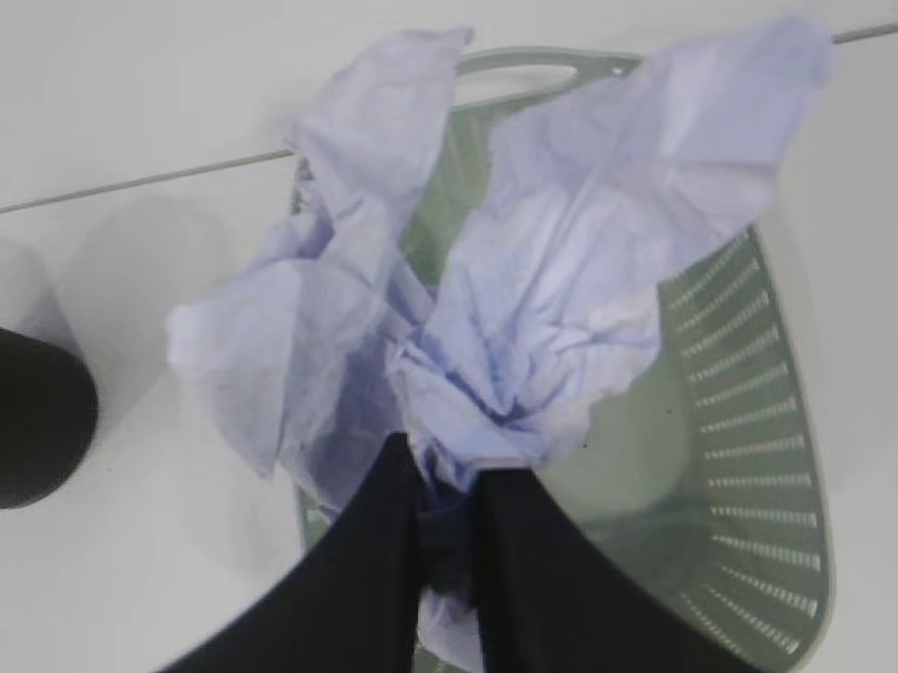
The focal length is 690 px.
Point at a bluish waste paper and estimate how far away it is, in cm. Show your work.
Location: (323, 351)
Endpoints: (324, 91), (660, 338)
Size in the image = √((660 - 324)² + (338 - 91)²) = 417 px
Physical size ≈ 6.9 cm
Distance from the camera = focal length × physical size / size in the image = 690 × 6.9 / 417 = 11.4 cm
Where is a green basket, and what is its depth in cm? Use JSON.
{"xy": [691, 484], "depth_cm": 28.1}
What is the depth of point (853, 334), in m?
0.29
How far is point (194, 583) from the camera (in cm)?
30.2
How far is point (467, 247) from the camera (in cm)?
11.2
